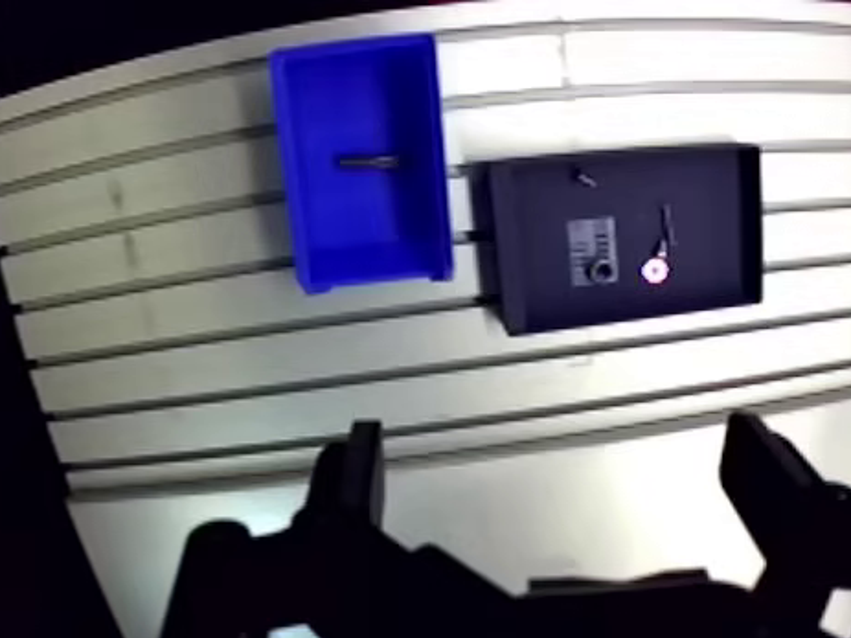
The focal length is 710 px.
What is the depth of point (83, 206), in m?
0.492
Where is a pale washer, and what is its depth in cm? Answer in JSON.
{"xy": [653, 271], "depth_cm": 52.3}
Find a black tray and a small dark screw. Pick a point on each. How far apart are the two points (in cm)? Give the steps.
Black tray: pixel (712, 192), depth ≈ 50.8 cm
Small dark screw: pixel (660, 228), depth ≈ 51.5 cm
Offset across the image ≈ 5.2 cm
Depth offset = 51.5 − 50.8 = 0.7 cm
Total distance = √(offset across the image² + depth offset²) = √(5.2² + 0.7²) = 5.2 cm
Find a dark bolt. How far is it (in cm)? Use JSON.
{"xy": [368, 162], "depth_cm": 48.4}
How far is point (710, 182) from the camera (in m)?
0.505
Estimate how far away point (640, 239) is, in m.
0.517
